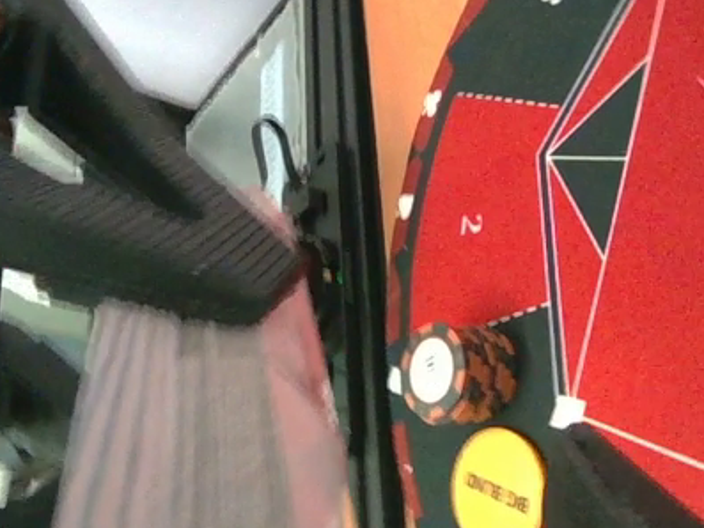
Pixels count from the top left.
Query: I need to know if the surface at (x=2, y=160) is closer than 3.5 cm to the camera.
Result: no
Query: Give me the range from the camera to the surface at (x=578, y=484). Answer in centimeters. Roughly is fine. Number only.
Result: 8
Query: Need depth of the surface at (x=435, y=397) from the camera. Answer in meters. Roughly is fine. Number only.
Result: 0.29
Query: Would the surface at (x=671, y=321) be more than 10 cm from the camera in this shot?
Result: yes
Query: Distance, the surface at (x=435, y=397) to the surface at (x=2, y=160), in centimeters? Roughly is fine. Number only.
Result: 23
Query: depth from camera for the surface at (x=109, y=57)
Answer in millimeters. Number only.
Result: 111
